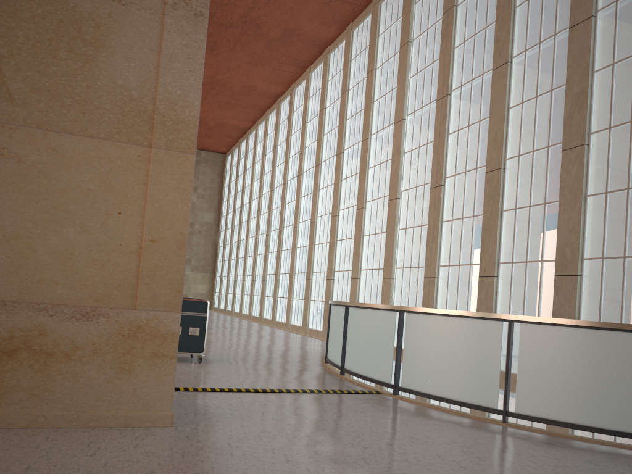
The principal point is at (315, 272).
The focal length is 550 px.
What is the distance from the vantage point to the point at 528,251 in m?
16.3

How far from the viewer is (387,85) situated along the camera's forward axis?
25.9 metres

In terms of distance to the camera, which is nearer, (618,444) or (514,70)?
(618,444)

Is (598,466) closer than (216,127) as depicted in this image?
Yes

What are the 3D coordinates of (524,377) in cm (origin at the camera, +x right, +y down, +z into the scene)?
(332, 166, 869)

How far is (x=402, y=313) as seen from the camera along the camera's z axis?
10767mm

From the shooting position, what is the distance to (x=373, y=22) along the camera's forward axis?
27.7 meters

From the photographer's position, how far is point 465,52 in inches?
798

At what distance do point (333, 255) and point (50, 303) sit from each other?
23.7 m

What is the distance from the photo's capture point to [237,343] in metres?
19.3

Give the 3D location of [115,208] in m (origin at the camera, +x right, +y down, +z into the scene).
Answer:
(-2.50, -0.80, 6.80)

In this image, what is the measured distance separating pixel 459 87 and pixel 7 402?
18.7m

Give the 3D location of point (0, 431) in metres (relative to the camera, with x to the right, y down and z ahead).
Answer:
(-3.56, 1.78, 6.15)

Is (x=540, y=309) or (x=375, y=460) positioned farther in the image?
(x=540, y=309)

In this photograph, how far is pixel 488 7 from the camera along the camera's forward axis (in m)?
19.2

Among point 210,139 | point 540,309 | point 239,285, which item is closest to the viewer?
point 540,309

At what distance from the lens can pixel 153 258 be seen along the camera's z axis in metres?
6.93

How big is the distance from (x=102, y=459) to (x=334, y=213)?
2556 centimetres

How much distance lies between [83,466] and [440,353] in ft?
21.2

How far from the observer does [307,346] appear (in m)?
20.3

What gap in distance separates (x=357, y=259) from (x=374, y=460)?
69.1 feet

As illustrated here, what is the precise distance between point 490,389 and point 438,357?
1147 mm

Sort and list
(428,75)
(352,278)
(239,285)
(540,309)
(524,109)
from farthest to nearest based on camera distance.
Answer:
(239,285), (352,278), (428,75), (524,109), (540,309)
